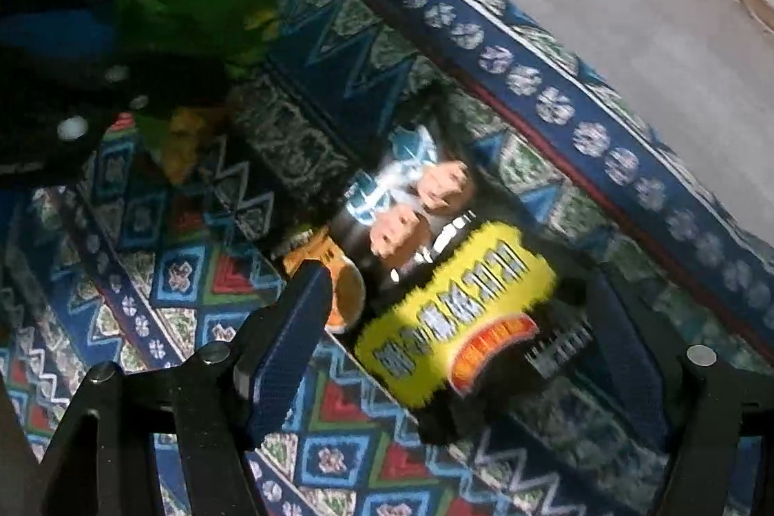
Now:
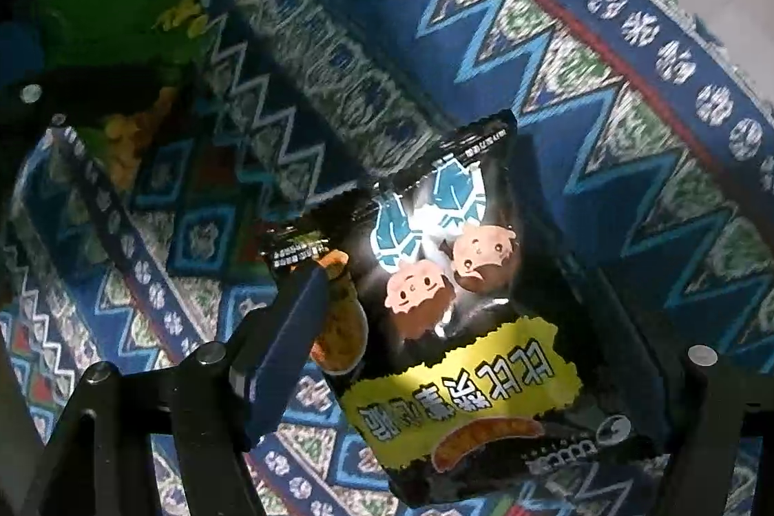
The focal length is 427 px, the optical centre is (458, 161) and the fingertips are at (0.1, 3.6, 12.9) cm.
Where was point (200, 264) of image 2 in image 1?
[178, 296]
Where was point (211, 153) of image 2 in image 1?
[183, 203]
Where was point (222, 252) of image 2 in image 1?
[196, 285]
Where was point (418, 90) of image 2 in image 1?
[344, 144]
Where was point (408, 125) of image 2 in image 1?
[340, 172]
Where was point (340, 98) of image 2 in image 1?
[284, 153]
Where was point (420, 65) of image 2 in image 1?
[348, 121]
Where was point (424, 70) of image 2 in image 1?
[351, 125]
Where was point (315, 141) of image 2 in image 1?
[265, 190]
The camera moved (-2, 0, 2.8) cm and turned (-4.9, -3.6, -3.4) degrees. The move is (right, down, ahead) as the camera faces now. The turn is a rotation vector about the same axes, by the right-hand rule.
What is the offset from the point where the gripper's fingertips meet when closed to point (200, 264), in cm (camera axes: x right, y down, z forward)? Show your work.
Match in image 1: (178, 296)
Lens distortion: too large to triangulate
Estimated depth: about 14.4 cm
Right of the camera: about -10.3 cm
Down from the camera: about 4.1 cm
Offset = (right, down, depth) - fingertips = (-10.3, 4.1, 14.4) - (0.1, 3.6, 12.9) = (-10.4, 0.5, 1.5) cm
Would closing now pinch that exact spot? no
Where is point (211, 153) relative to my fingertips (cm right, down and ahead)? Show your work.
Match in image 1: (183, 203)
Lens distortion: too large to triangulate
Estimated depth: about 14.8 cm
Right of the camera: about -9.8 cm
Down from the camera: about -0.3 cm
Offset = (right, down, depth) - fingertips = (-9.8, -0.3, 14.8) - (0.1, 3.6, 12.9) = (-9.9, -3.9, 1.9) cm
Would closing now pinch that exact spot? no
